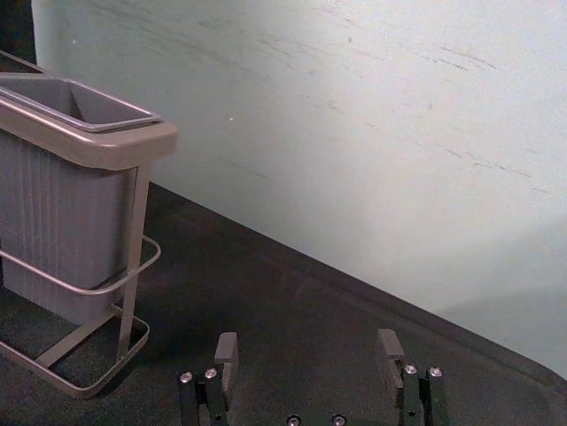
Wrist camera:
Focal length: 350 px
nearest pick (pixel 118,52, pixel 91,91) ... Pixel 91,91
distance from camera to pixel 394,63 ... 23 inches
range pixel 184,358 to pixel 222,261 ... 5 inches
closer to viewer pixel 222,261 vs pixel 300,130 ... Pixel 222,261
